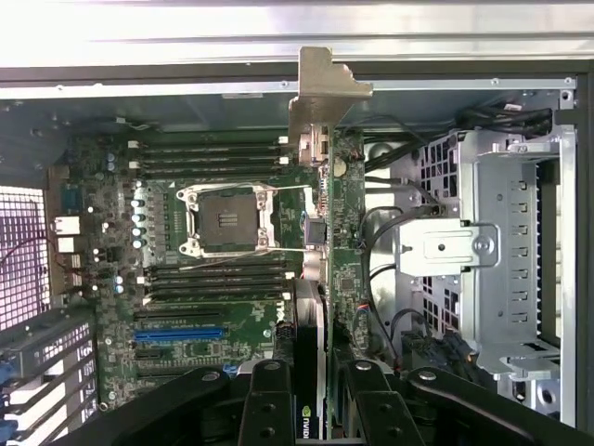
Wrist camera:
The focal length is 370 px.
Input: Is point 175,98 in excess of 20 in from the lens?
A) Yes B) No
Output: B
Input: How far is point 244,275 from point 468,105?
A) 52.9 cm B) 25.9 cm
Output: B
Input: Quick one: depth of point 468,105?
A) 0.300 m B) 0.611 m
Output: A
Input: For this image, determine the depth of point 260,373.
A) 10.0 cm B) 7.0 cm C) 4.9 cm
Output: A
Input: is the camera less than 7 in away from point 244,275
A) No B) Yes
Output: A
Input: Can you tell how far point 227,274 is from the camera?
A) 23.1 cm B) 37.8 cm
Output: B
